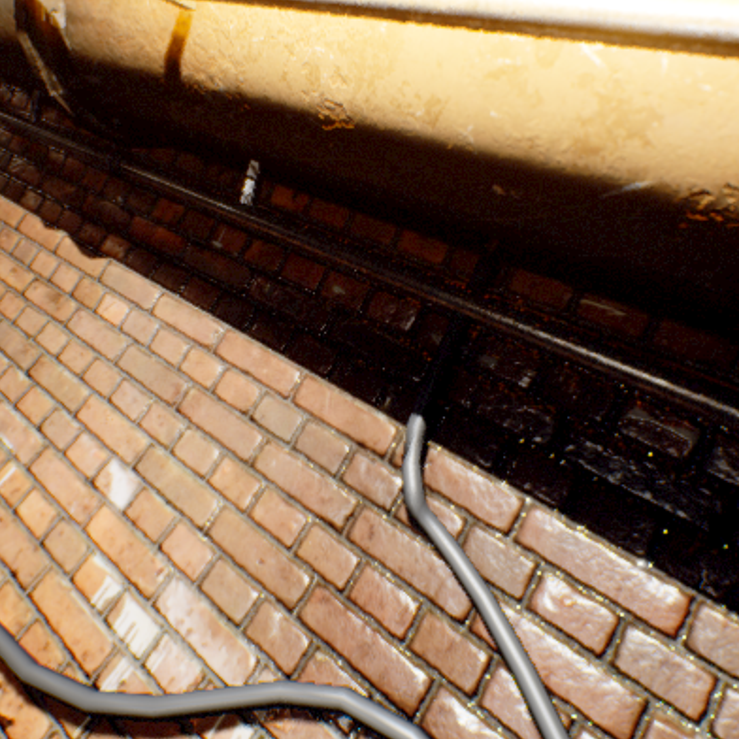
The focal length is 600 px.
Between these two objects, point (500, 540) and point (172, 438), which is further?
point (172, 438)

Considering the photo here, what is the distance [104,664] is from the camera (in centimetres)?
142

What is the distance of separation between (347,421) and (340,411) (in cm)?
3

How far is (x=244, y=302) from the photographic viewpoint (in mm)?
1709

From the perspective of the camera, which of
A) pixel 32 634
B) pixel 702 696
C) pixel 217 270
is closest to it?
pixel 702 696

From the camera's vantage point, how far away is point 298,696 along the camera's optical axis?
1.21m

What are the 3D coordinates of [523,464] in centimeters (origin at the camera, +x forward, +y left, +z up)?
(128, -31, -18)

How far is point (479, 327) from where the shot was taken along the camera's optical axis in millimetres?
1373

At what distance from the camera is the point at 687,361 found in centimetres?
116

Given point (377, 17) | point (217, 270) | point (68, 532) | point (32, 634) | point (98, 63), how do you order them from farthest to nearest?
point (217, 270) > point (68, 532) > point (32, 634) > point (98, 63) > point (377, 17)

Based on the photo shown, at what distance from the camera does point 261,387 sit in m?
1.60

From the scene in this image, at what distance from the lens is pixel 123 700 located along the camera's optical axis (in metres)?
1.28

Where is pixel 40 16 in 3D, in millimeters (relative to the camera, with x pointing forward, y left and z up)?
(1180, 703, 755)

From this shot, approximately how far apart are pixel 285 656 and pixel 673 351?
0.99m

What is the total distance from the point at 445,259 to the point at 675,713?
95cm

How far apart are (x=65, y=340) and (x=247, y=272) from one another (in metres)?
0.71

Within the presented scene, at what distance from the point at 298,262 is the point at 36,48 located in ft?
2.60

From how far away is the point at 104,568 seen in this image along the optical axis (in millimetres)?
1540

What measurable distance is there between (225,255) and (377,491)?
856 mm

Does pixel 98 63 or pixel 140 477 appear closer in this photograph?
pixel 98 63

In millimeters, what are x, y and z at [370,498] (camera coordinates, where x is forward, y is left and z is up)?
(1394, 1, -277)

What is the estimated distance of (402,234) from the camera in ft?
4.91

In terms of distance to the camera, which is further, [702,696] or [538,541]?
[538,541]
